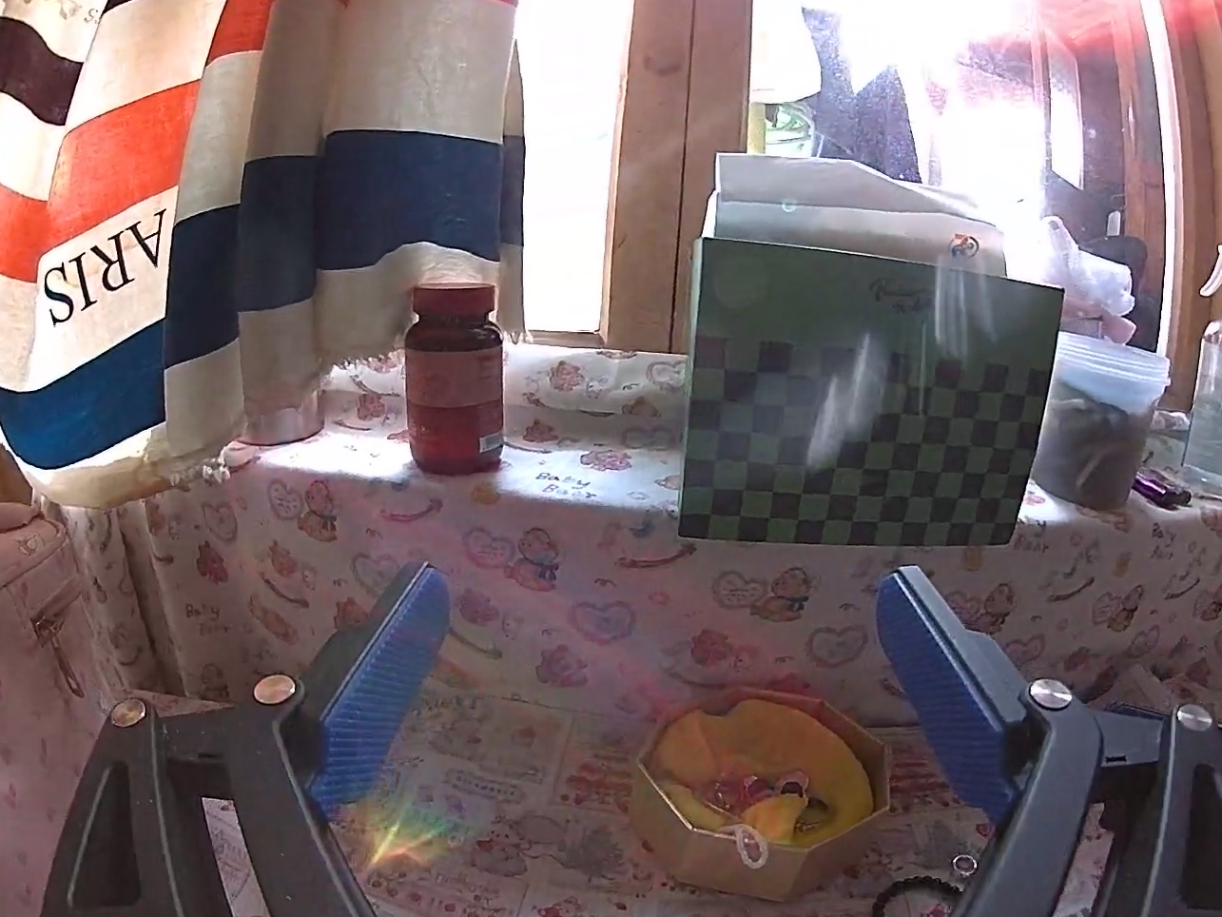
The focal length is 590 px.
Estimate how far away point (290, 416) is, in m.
0.334
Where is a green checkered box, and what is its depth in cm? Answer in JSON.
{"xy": [863, 401], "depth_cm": 24.0}
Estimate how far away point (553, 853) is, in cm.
21.5
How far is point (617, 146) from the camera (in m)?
0.400
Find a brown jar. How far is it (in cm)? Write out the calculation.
Position in the image: (452, 345)
Edges: (453, 283), (453, 475)
Size in pixels = 475 − 283 = 192 px
True size ≈ 10.4 cm
Depth = focal length × true size / size in pixels = 590 × 10.4 / 192 = 32.0 cm
